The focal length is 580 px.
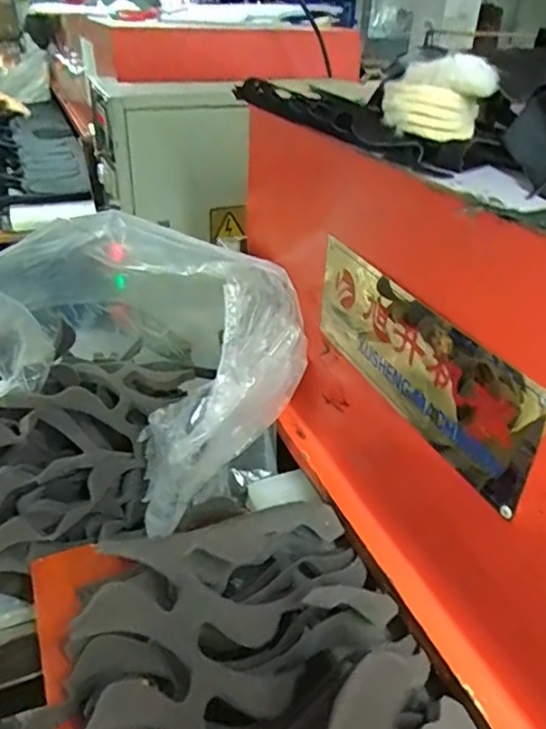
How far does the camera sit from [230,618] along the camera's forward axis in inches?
18.23

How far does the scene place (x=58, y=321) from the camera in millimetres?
731

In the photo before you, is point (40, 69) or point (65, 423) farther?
point (40, 69)

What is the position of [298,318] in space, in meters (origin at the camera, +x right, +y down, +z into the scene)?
(0.029, -0.051, 0.652)

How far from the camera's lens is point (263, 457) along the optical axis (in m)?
0.701

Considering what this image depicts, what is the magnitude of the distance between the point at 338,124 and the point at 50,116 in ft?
5.477

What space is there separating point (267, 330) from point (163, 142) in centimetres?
56.6

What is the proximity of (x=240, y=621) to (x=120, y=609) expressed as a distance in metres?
0.096

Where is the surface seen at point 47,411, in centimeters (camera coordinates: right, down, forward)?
(-24.6, 5.2, 63.1)

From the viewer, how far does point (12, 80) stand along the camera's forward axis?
93.78 inches

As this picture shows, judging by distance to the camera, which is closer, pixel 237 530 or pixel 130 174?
pixel 237 530

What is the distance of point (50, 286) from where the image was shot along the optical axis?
0.724 metres

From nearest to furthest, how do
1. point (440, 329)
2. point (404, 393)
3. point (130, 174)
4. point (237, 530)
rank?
1. point (440, 329)
2. point (237, 530)
3. point (404, 393)
4. point (130, 174)

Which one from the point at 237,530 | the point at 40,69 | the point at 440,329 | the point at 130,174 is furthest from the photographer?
the point at 40,69

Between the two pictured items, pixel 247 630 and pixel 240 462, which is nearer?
pixel 247 630

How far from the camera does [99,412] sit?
26.27 inches

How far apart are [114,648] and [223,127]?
0.859 m

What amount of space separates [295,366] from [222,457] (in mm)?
125

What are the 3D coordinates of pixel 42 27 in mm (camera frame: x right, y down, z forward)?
(-693, -1010, 1736)

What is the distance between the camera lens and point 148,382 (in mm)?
701

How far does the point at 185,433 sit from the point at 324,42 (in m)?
1.115

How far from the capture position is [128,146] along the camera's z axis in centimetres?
102.4

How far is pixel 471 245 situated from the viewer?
0.372m
